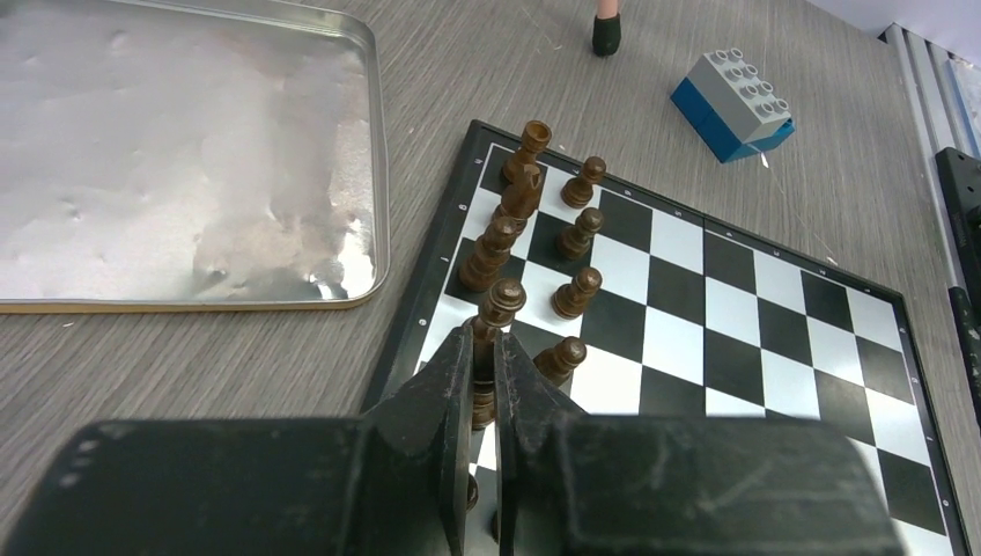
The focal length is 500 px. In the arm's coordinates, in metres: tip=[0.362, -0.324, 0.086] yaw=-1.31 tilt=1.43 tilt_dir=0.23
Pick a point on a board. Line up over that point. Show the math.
Board: pixel (727, 329)
Spot straight below the gripper: (442, 408)
Error right in the picture ≈ 0.139 m
Error up in the picture ≈ 0.047 m
Picture right, in the arm's axes = (cos(yaw), sin(yaw)) = (cos(-1.31), sin(-1.31)) = (0.258, -0.966)
Picture up, in the arm's axes = (-sin(yaw), cos(yaw)) = (0.966, 0.258)
Move = error right × picture right + error up × picture up = 0.139 × (0.258, -0.966) + 0.047 × (0.966, 0.258) = (0.081, -0.122) m
New position = tip + move = (0.362, -0.324) + (0.081, -0.122) = (0.443, -0.446) m
Length of the move = √(0.081² + (-0.122)²) = 0.146 m
Lined up already (within 0.02 m)? 0.146 ≥ 0.02, so no
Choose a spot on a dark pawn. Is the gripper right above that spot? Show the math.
Dark pawn: pixel (574, 240)
Spot straight below the gripper: (442, 408)
Error right in the picture ≈ 0.055 m
Error up in the picture ≈ 0.077 m
Picture right, in the arm's axes = (cos(yaw), sin(yaw)) = (cos(-1.31), sin(-1.31)) = (0.258, -0.966)
Picture up, in the arm's axes = (-sin(yaw), cos(yaw)) = (0.966, 0.258)
Move = error right × picture right + error up × picture up = 0.055 × (0.258, -0.966) + 0.077 × (0.966, 0.258) = (0.089, -0.033) m
New position = tip + move = (0.362, -0.324) + (0.089, -0.033) = (0.451, -0.357) m
Length of the move = √(0.089² + (-0.033)²) = 0.095 m
Lined up (within 0.02 m)? 0.095 ≥ 0.02, so no
